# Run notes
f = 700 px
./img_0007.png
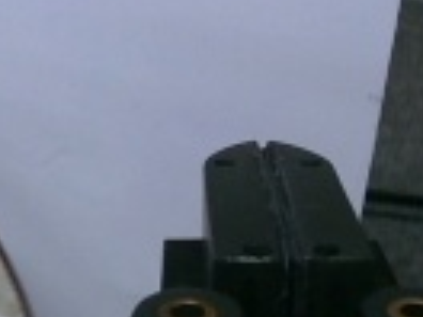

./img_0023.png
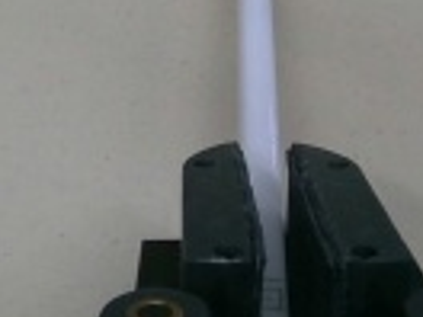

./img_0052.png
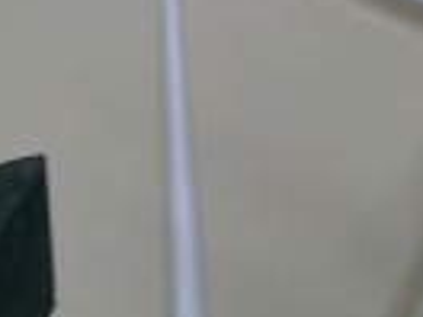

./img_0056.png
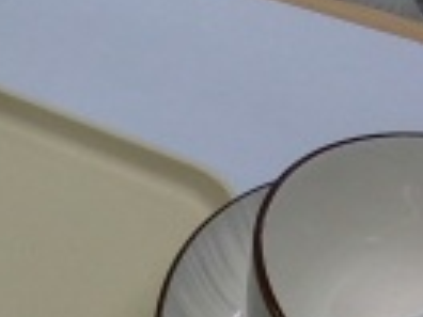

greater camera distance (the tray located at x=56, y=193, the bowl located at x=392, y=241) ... tray
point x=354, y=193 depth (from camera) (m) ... 0.196
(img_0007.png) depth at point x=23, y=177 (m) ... 0.184
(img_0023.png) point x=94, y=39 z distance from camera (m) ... 0.148
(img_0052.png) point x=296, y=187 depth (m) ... 0.209
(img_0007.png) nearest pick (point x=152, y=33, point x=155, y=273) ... point x=155, y=273
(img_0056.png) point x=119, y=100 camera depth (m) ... 0.337
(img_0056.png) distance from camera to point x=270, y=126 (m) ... 0.335
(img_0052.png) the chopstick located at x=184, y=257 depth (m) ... 0.189
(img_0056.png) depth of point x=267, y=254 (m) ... 0.172
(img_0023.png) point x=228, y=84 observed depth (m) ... 0.144
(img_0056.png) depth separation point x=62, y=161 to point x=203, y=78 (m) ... 0.080
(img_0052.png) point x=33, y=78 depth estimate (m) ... 0.223
